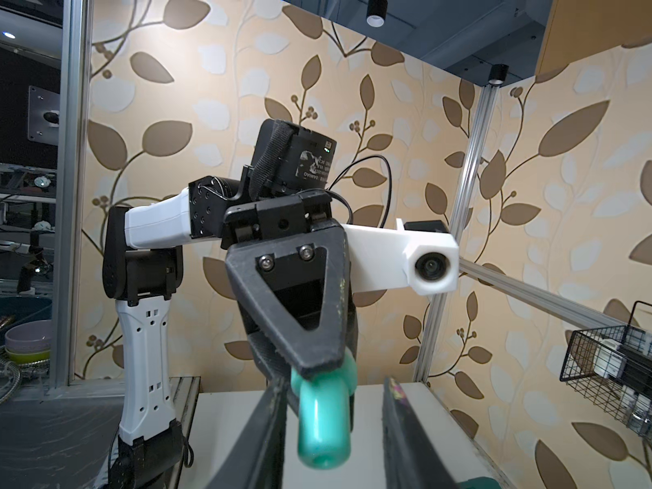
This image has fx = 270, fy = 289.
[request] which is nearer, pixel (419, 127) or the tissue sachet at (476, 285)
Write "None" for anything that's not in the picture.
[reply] None
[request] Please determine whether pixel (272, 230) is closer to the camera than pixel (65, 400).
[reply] yes
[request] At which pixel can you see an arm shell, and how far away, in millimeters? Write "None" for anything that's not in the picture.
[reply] (144, 338), 433 millimeters
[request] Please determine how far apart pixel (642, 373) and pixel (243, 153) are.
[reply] Around 837 millimeters, point to point.
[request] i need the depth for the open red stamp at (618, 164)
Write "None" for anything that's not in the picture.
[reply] None
